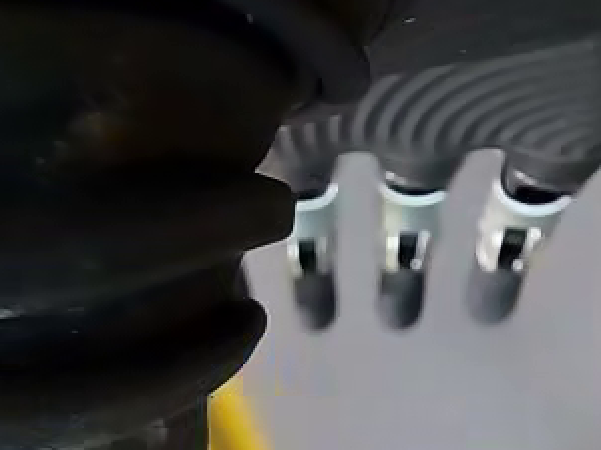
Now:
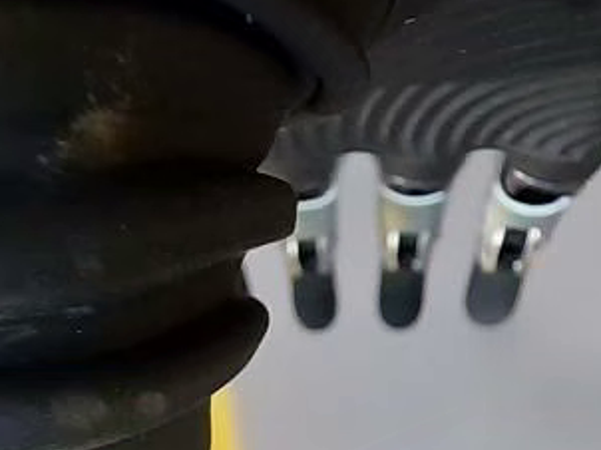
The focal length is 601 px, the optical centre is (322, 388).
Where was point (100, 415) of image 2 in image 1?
on the gripper
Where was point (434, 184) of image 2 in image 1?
on the gripper
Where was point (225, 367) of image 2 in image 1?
on the gripper
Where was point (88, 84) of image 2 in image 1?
on the gripper
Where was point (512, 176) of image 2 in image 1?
on the gripper
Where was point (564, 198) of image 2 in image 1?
on the gripper
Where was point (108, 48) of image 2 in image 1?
on the gripper
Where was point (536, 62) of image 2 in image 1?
on the gripper
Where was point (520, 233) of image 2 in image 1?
on the gripper
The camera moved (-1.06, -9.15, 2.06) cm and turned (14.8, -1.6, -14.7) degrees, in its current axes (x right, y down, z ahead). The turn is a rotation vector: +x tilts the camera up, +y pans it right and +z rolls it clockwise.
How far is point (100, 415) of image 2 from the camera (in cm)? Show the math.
Match in image 1: it moves with the camera, so can't triangulate
Depth by eye ≈ 6.0 cm
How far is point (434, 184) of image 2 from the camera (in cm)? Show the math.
Match in image 1: it moves with the camera, so can't triangulate
Depth by eye ≈ 12.7 cm
